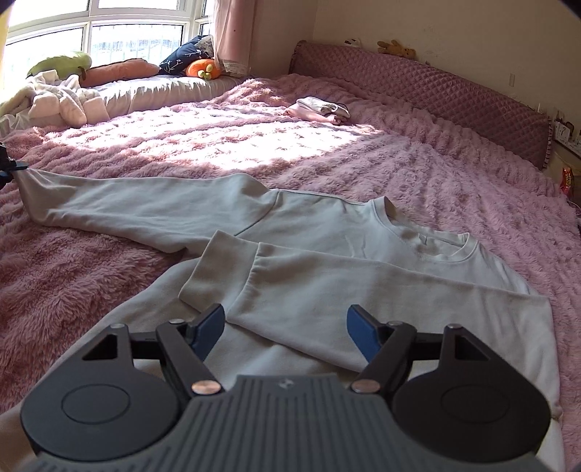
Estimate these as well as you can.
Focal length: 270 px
closer to viewer the pink fluffy bedspread near (254, 134) vs the quilted headboard near (436, 91) ... the pink fluffy bedspread
depth margin the surface at (445, 171) over the surface at (422, 337) ... 77.1cm
the orange plush near (203, 69) camera distance ... 127.2cm
